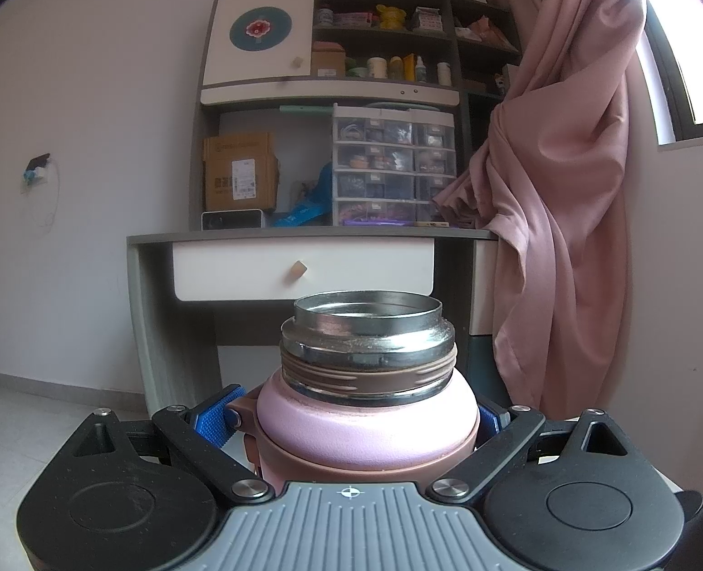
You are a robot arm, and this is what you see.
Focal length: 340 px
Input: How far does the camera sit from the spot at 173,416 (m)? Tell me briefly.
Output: 0.087 m.
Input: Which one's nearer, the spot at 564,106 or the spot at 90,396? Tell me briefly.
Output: Looks like the spot at 564,106.
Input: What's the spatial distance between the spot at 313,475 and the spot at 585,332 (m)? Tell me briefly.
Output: Close to 0.860 m.
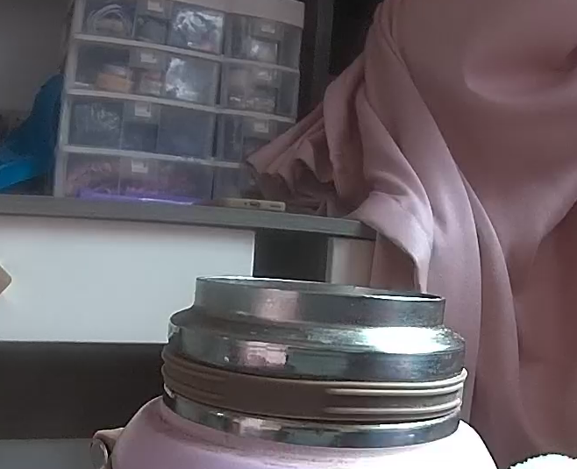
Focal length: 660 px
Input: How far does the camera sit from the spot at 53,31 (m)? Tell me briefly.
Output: 1.195 m.
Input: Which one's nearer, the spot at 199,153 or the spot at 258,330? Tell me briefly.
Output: Looks like the spot at 258,330.
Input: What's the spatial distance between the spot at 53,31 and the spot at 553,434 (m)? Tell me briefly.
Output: Close to 1.127 m.
